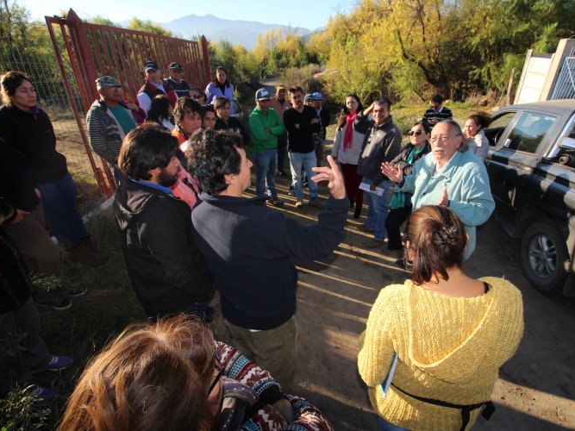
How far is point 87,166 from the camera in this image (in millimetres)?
4861

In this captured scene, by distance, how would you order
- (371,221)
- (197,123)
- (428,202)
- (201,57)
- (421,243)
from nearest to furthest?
(421,243) → (428,202) → (197,123) → (371,221) → (201,57)

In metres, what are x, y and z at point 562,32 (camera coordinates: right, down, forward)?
(10.83, -7.21, 11.60)

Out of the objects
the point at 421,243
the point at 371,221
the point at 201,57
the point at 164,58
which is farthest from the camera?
the point at 201,57

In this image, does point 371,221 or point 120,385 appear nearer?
point 120,385

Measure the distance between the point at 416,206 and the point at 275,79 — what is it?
2402cm

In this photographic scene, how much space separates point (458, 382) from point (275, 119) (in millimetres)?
4720

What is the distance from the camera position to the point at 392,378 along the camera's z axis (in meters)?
1.41

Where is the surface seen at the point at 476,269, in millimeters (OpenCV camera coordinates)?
(2441, 695, 3854)

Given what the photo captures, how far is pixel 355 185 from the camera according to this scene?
16.0ft

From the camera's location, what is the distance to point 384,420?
5.34 ft

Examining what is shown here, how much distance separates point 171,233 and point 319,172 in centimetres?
94

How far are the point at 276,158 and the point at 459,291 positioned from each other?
4.48 m

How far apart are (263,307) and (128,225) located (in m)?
0.97

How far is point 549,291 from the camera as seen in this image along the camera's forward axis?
3107mm

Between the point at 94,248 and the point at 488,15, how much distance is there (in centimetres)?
1660

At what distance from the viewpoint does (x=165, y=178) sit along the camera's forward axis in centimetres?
194

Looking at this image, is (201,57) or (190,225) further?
(201,57)

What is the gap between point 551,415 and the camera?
2210 mm

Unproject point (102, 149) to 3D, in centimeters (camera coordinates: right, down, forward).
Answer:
(-226, -81, 384)

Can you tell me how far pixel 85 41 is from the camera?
4504 mm

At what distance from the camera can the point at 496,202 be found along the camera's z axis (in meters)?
4.10

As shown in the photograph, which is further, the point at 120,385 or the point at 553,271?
the point at 553,271
